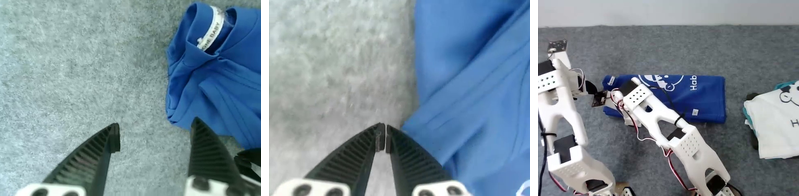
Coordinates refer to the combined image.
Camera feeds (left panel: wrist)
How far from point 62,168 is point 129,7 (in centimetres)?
15.5

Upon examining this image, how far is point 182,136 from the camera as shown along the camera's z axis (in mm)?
217

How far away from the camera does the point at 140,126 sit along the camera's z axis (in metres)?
0.214

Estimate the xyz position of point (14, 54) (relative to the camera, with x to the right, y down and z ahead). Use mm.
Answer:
(-121, -45, 193)

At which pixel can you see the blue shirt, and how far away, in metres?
(212, 81), 0.178 metres

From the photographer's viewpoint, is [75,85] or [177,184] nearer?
[75,85]

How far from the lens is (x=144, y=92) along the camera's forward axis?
0.668 ft

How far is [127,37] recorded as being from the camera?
0.617ft

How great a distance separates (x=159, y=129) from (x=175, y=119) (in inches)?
1.20

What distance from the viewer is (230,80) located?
0.177 m

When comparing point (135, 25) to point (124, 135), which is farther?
point (124, 135)

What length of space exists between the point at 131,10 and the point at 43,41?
9.4 cm

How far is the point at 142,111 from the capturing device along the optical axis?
210mm

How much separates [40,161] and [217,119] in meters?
0.210

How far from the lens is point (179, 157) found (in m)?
0.226

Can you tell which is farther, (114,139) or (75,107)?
(75,107)

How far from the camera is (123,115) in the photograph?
0.210 meters

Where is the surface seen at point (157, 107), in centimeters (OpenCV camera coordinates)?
(3.1, 1.0, 20.8)
